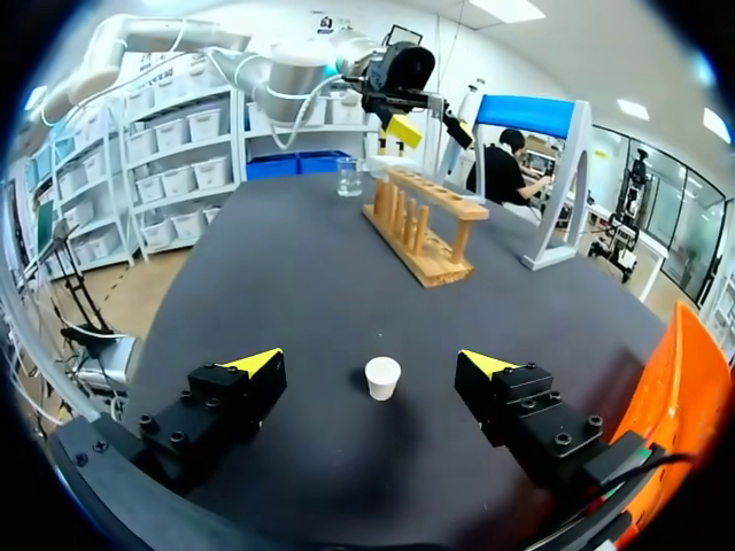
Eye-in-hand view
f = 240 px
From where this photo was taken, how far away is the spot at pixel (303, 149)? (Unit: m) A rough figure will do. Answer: 2.15 metres.
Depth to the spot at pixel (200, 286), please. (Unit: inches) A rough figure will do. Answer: 9 inches.
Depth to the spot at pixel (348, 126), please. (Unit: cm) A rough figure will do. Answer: 170 centimetres.
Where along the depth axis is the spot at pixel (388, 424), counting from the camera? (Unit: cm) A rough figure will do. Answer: 13 centimetres.
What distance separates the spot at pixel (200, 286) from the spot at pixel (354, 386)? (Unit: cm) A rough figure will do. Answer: 22 centimetres.
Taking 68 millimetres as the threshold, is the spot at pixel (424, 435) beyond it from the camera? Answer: Yes.
